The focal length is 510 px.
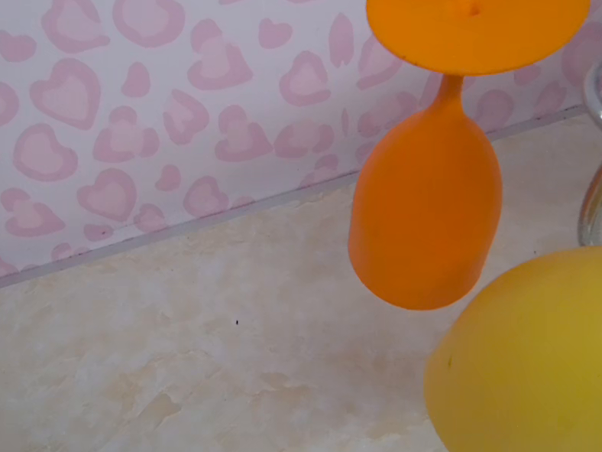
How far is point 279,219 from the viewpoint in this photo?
0.64m

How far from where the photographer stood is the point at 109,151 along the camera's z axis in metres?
0.58

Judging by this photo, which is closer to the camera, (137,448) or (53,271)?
(137,448)

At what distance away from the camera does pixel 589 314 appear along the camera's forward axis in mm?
196

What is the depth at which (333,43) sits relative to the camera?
1.943 feet

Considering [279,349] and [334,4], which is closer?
[279,349]

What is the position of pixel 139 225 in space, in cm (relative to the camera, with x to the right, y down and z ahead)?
(-21.8, 0.0, 65.8)

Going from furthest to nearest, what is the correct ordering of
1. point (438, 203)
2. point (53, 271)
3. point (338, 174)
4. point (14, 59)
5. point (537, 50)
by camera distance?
point (338, 174) → point (53, 271) → point (14, 59) → point (438, 203) → point (537, 50)

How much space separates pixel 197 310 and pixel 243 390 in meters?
0.11

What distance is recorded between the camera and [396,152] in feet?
0.91

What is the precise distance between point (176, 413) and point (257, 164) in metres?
0.31

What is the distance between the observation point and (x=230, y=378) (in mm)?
490

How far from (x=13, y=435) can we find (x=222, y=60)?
0.43 m

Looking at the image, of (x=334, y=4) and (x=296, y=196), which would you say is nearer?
(x=334, y=4)

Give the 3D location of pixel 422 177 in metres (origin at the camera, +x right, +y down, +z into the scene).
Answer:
(0.057, -0.022, 0.268)

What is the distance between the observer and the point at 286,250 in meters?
0.60

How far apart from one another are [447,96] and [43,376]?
1.555ft

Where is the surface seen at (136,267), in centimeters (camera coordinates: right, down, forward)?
(-20.4, 4.8, 60.4)

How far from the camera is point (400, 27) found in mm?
203

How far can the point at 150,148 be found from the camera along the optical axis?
0.60 meters

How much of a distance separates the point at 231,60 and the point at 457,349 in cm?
41.9

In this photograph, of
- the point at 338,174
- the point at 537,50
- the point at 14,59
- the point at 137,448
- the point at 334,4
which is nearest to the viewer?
the point at 537,50

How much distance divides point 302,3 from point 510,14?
0.39 metres
